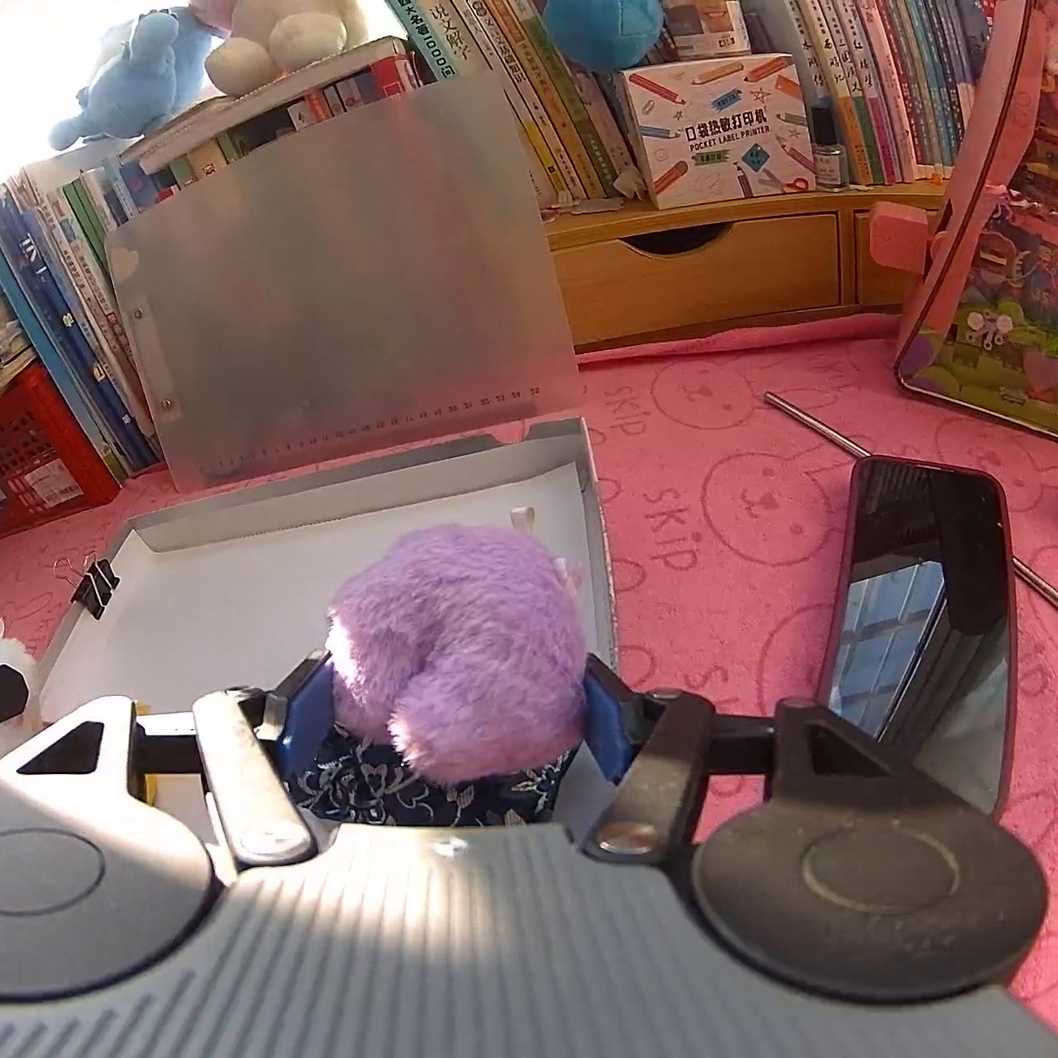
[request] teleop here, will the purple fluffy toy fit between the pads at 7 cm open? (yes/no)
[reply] yes
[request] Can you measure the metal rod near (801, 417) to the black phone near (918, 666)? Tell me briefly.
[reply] Straight line: 16.6 cm.
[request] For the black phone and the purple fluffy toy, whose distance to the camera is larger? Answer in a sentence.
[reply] I'd go with the black phone.
